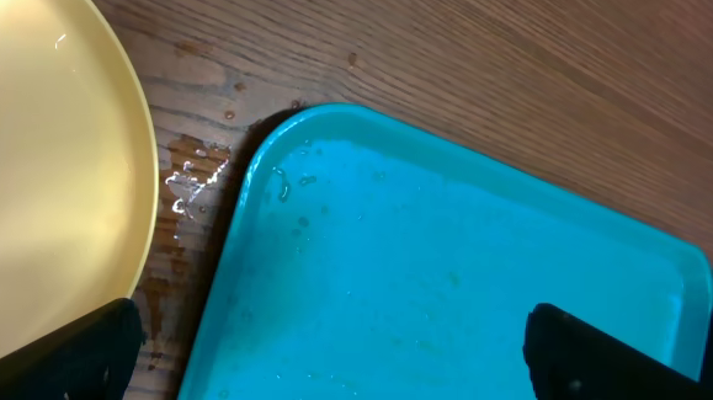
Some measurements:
Getting the large turquoise-blue rectangular plastic tray at (430, 277) to the pale yellow-green round shallow plate at (24, 142) means moving it which way on screen, right or left?

left

Imagine the robot picked up the pale yellow-green round shallow plate at (24, 142) and placed it at the large turquoise-blue rectangular plastic tray at (430, 277). Would it have moved the object closer to the camera or farther from the camera?

farther

If the large turquoise-blue rectangular plastic tray at (430, 277) were slid to the pale yellow-green round shallow plate at (24, 142), which way would it move in the image, down or up?

up

